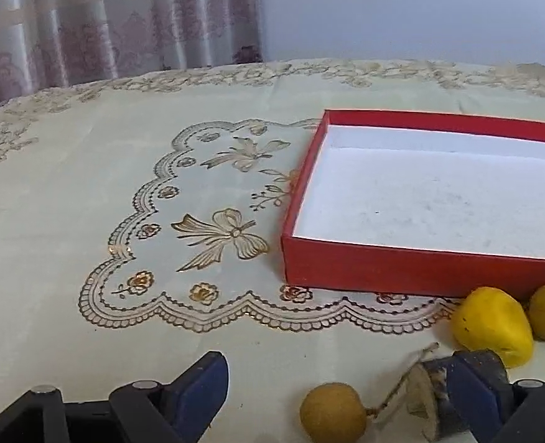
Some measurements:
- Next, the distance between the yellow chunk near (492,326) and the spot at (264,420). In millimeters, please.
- Roughly 113 millimeters in a straight line.
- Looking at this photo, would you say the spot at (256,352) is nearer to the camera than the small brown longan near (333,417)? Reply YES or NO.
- NO
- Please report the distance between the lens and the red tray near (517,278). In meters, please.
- Looks like 0.218 meters.
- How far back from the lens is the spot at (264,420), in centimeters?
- It's 19.2 centimeters away.
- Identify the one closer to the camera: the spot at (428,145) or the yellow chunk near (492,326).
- Should be the yellow chunk near (492,326).
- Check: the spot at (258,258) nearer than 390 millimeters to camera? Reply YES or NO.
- YES
